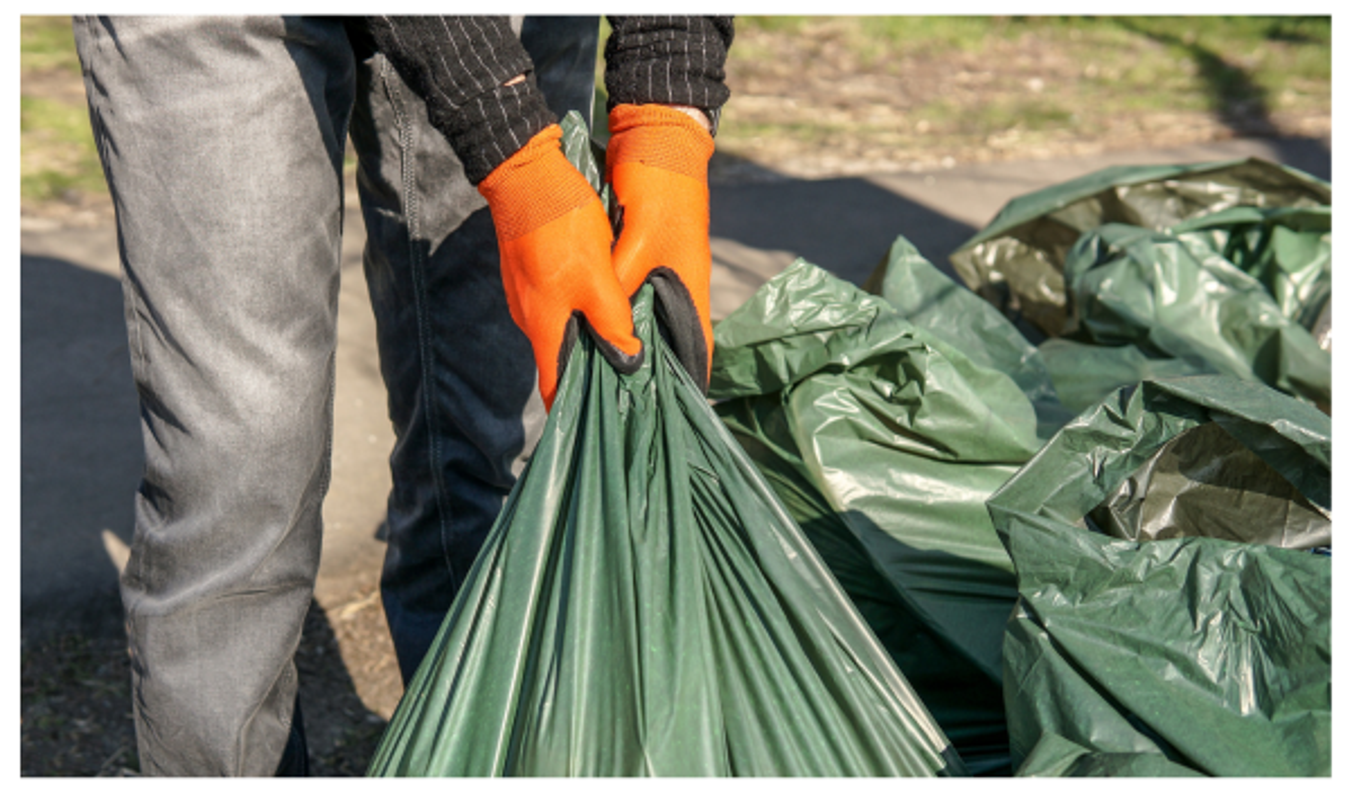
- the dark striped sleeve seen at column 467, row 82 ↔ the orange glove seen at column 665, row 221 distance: 0.18 m.
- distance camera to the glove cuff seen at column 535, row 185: 1.18 m.
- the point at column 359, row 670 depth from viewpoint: 1.68 m.
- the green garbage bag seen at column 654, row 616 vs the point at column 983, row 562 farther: The point at column 983, row 562.
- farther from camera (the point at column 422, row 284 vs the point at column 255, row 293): The point at column 422, row 284.
